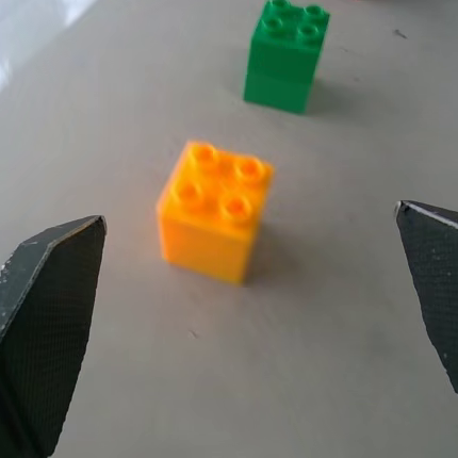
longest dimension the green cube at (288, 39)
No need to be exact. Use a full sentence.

Lengthwise, the green cube at (288, 39) comes in at around 0.05 m.

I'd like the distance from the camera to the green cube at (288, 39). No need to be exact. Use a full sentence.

The camera's distance to the green cube at (288, 39) comes out to 0.19 m.

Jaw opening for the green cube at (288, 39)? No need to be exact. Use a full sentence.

The true width of the green cube at (288, 39) is 0.03 m.

